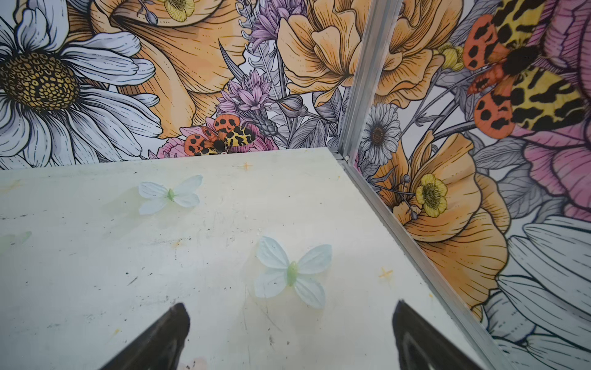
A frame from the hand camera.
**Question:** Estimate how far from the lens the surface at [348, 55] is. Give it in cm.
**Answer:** ~41.6 cm

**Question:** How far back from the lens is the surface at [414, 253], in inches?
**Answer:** ~12.3 in

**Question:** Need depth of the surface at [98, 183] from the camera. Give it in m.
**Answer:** ~0.359 m

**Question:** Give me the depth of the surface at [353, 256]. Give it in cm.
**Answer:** ~29.2 cm

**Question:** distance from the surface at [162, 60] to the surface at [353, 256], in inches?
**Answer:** ~16.9 in

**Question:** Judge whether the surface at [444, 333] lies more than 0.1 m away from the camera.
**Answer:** Yes

